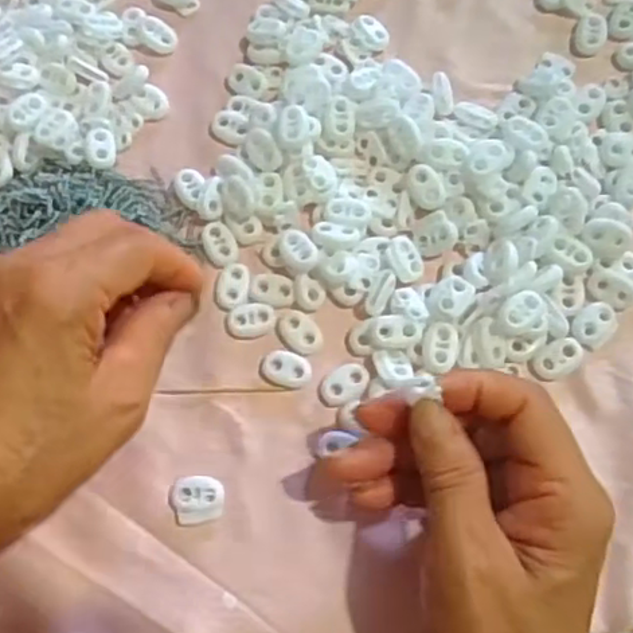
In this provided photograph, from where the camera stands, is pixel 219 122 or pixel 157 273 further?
pixel 219 122

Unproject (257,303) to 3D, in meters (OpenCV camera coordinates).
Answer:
(-0.028, -0.006, 0.355)

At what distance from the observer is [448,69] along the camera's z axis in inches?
15.48

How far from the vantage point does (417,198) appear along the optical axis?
0.36 m

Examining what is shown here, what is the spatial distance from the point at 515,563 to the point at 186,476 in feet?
0.47

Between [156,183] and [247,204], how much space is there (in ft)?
0.18

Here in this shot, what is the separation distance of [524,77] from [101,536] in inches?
11.72

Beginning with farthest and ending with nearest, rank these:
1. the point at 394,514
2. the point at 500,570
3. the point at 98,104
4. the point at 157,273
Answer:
the point at 98,104, the point at 394,514, the point at 157,273, the point at 500,570

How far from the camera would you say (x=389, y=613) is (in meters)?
0.32

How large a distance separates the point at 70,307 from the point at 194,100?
0.587 ft

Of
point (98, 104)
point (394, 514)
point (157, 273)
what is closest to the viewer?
point (157, 273)

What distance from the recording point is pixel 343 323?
1.163 ft

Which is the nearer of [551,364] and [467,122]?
[551,364]

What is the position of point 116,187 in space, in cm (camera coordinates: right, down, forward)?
(-9.7, -6.3, 36.5)

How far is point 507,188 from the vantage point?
0.36 meters

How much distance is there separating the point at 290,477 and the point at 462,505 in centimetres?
9.0

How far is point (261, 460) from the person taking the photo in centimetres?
33.8

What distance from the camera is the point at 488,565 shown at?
0.26 m

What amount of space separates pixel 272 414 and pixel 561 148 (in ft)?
0.61

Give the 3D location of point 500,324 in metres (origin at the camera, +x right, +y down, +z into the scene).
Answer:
(0.080, 0.003, 0.335)

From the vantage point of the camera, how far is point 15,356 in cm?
24.5

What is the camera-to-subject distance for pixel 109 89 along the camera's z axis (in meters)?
0.38

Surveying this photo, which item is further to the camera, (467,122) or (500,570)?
(467,122)
